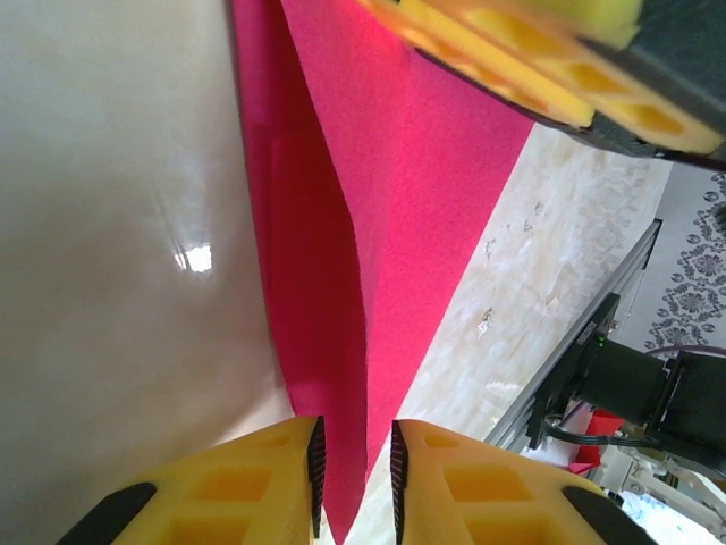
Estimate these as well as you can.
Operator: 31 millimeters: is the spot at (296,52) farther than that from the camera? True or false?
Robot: True.
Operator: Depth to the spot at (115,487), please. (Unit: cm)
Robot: 7.8 centimeters.
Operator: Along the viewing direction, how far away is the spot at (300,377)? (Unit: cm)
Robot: 10.1 centimeters.
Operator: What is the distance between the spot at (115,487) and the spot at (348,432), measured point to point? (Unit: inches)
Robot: 2.0 inches.
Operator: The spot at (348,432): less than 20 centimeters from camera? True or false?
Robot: True.
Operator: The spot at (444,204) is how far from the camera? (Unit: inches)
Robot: 4.8 inches.
